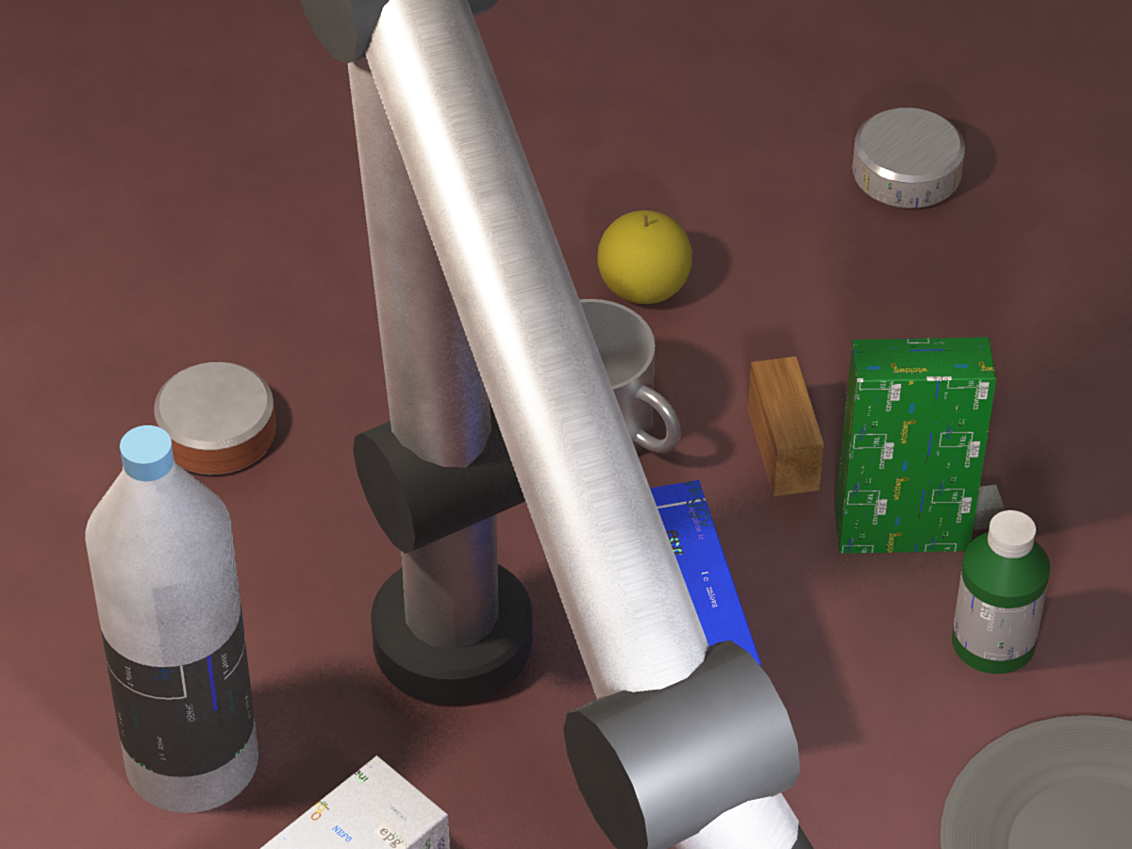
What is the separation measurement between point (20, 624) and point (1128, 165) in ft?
3.068

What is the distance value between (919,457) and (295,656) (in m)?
0.443

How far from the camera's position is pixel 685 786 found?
153.5cm

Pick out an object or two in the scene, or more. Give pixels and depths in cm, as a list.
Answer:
- block [785,426]: 218.6 cm

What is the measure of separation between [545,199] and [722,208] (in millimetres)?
137

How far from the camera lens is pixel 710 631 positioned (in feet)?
6.586

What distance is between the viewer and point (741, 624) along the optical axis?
2012 millimetres

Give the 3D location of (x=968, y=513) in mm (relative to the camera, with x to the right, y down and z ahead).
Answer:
(277, 61, 2144)

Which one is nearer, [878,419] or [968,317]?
[878,419]

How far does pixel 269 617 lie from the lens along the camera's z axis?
2134mm

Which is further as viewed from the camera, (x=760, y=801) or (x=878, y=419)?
(x=878, y=419)

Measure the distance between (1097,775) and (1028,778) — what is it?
0.046 meters

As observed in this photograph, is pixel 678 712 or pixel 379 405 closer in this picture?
pixel 678 712

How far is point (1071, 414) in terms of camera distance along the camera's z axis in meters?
2.261

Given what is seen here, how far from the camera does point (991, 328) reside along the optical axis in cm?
231.9

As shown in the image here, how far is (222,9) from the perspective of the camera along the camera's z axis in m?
2.561

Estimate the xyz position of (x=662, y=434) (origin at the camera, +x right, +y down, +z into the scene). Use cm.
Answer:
(7.0, 0.7, 224.8)

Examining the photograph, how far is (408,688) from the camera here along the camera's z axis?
2.079m
